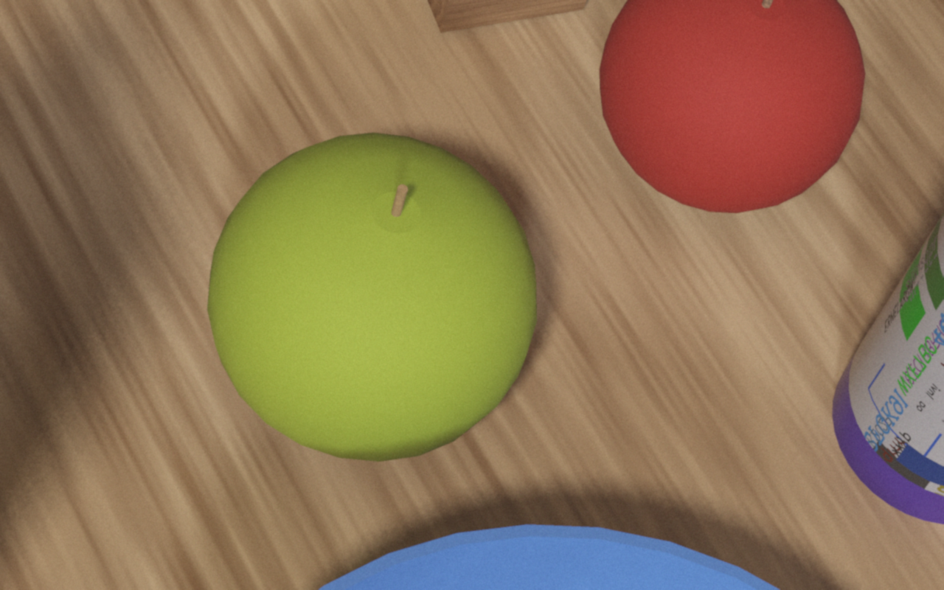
[INFO] deeper object, the point at (711, 217) vs the point at (360, 163): The point at (711, 217)
[INFO] the point at (751, 23) camera distance: 61.1 centimetres
[INFO] the point at (380, 167) range from camera: 55.5 centimetres
